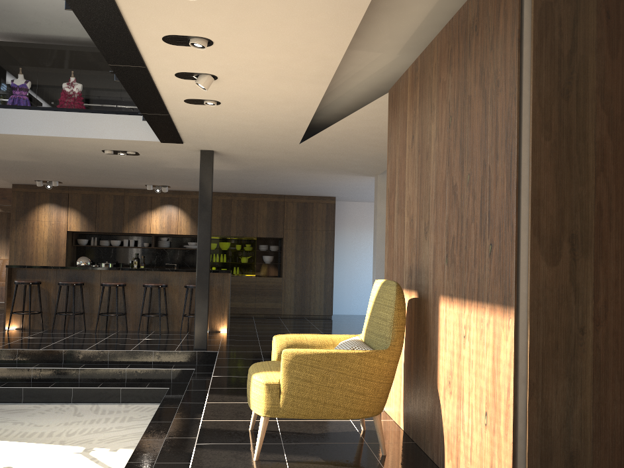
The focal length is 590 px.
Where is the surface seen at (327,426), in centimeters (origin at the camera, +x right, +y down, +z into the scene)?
(12, 142, 430)

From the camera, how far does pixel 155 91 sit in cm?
518

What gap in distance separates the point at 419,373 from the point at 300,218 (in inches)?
363

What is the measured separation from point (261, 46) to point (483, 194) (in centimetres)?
198

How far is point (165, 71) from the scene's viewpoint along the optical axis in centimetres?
469

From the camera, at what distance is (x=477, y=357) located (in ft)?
9.80

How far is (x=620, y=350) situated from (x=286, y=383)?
1.82 meters

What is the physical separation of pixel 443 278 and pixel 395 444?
4.04 feet

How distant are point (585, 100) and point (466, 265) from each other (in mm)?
1007

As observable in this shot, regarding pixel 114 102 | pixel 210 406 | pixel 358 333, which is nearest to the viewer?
pixel 210 406

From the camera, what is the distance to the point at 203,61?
444 centimetres

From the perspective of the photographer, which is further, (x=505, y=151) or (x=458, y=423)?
(x=458, y=423)

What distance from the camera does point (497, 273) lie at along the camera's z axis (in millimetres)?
2797

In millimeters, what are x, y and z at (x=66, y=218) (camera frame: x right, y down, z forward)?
(-5206, -323, 12392)

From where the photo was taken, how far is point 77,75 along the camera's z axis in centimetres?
2976

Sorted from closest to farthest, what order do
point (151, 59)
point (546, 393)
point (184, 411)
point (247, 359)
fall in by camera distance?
1. point (546, 393)
2. point (151, 59)
3. point (184, 411)
4. point (247, 359)

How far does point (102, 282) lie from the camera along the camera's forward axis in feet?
31.6

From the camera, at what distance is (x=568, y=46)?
269 cm

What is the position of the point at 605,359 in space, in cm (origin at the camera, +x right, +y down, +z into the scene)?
(132, 56, 264)

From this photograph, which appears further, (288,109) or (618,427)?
(288,109)

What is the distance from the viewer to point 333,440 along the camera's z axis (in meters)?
3.97

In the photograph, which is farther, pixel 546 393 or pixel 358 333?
pixel 358 333

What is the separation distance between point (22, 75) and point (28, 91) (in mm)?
840
